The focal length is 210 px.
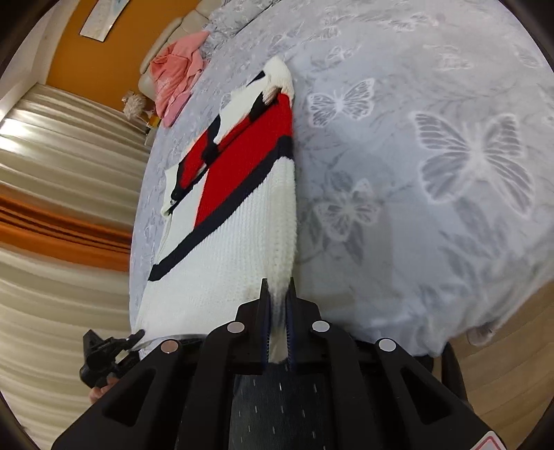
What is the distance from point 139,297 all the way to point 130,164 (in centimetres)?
162.6

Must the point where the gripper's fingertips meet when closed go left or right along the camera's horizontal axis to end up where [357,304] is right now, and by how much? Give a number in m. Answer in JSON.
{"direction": "right", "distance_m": 0.072}

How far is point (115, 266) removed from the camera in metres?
1.210

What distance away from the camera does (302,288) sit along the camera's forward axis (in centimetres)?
22.5

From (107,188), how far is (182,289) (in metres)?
1.780

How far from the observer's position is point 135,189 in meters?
1.593

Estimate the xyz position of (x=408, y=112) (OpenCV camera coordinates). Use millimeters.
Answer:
(147, -136, 182)

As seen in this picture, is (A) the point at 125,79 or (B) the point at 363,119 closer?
(B) the point at 363,119

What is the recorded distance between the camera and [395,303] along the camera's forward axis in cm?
15.8

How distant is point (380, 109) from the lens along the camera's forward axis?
20.7 centimetres

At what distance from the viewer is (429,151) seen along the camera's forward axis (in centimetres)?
16.2

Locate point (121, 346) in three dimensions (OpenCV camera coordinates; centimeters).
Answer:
(-28.8, 20.8, 27.1)

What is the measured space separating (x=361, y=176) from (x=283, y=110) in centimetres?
17.3

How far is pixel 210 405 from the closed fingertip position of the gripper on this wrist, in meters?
0.093

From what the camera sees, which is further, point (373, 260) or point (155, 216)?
point (155, 216)

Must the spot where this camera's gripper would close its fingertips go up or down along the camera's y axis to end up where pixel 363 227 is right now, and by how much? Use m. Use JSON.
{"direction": "up", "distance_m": 0.042}

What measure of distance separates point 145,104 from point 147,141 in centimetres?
42.2

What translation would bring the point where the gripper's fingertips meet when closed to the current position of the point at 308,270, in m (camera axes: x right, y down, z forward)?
(0.031, 0.004, 0.096)

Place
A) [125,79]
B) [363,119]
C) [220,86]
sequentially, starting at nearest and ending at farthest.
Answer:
[363,119]
[220,86]
[125,79]

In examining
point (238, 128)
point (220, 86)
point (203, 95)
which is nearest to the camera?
point (238, 128)

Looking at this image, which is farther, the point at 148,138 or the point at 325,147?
the point at 148,138

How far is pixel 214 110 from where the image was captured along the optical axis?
1.830ft

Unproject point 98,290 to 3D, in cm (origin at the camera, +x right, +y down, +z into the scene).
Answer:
(-125.3, 40.2, 106.2)

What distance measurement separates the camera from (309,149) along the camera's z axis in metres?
0.268

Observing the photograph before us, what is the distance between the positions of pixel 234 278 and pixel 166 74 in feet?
5.413

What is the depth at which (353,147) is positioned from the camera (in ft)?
0.732

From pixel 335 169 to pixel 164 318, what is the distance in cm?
33.4
